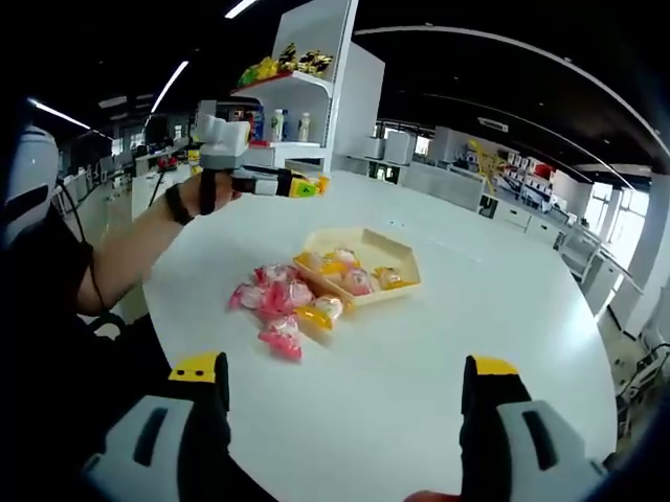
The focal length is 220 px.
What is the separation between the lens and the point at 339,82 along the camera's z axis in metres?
0.961

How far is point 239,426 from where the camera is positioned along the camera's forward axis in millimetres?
132

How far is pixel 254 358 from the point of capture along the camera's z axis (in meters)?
0.202

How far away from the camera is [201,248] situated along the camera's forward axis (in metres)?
0.368

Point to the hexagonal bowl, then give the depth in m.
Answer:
(395, 252), 0.416 m

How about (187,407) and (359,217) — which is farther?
(359,217)

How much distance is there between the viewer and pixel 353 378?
7.91 inches

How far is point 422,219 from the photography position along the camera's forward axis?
69.3cm

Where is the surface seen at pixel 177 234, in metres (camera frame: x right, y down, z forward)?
(-0.262, -0.027, 0.273)

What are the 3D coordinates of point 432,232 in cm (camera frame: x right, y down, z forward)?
(25.3, -5.5, 59.6)

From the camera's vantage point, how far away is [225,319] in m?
0.239

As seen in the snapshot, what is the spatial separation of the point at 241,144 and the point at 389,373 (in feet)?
1.098

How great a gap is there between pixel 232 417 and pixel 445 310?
12.47 inches

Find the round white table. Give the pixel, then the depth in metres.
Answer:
(471, 314), 0.305 metres

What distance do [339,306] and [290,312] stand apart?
2.38 inches

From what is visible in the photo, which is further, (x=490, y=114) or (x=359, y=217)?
(x=490, y=114)

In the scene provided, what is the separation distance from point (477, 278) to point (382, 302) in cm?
24.4

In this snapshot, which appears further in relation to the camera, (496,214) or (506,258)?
(496,214)

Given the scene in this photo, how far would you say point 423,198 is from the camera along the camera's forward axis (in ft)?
3.226
